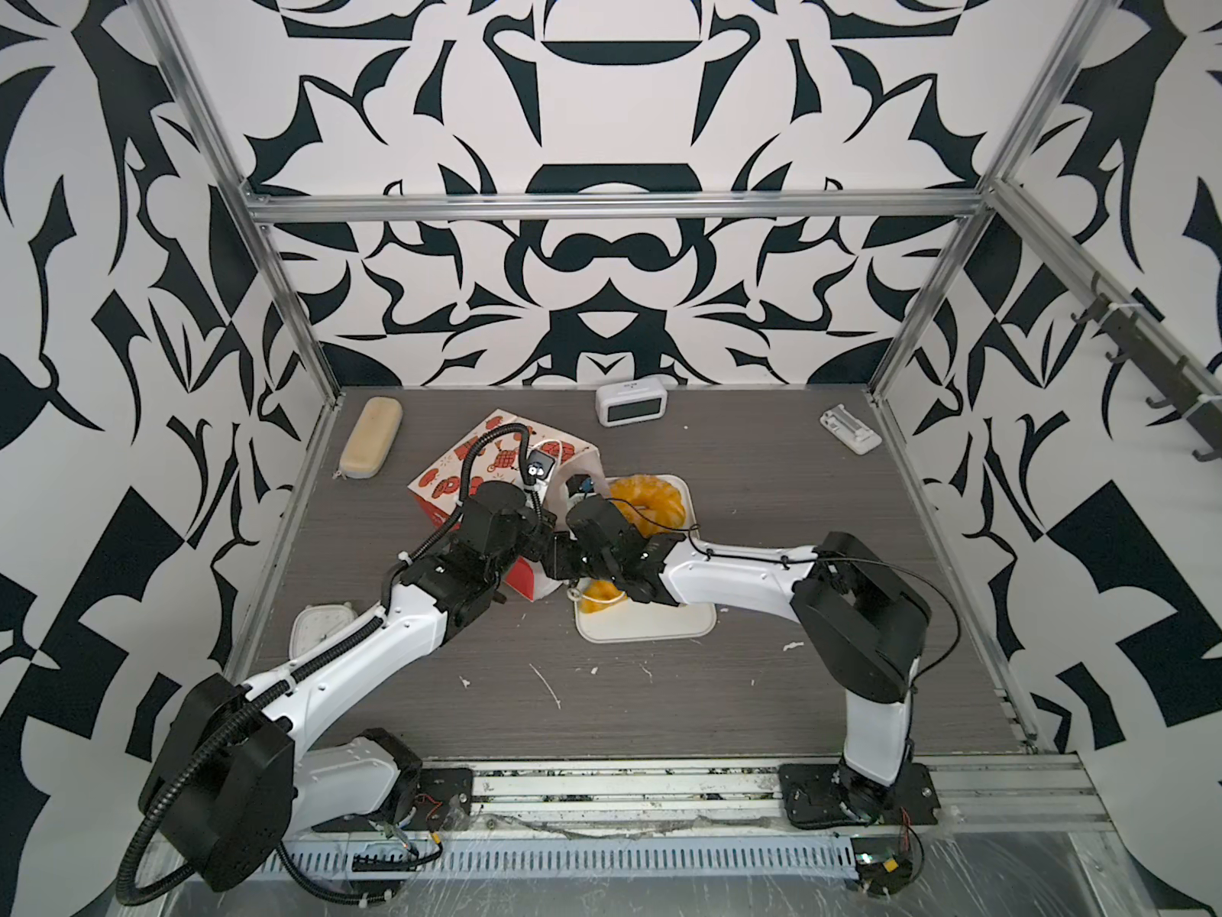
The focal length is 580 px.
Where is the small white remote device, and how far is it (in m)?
(855, 434), 1.135 m
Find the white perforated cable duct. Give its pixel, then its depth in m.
(478, 855), 0.715 m
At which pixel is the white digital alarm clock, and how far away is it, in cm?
(645, 401), 112.1 cm
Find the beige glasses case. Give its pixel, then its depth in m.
(373, 434), 1.108 m
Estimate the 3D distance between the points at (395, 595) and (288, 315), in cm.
77.0
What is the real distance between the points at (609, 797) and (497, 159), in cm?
94.4
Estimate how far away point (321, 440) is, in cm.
120.6
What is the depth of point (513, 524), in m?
0.63
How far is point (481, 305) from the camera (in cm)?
111.0
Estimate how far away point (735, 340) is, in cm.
118.9
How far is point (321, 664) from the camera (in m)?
0.47
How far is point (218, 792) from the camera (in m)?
0.40
